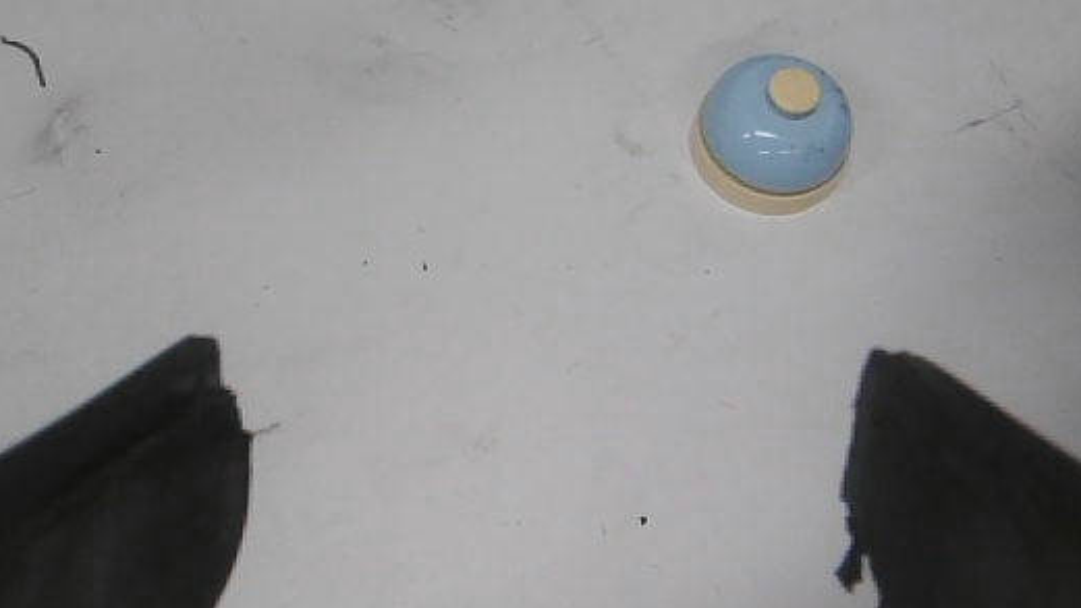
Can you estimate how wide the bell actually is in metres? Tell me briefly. 0.060 meters or so.
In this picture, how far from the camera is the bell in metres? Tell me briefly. About 0.380 meters from the camera.
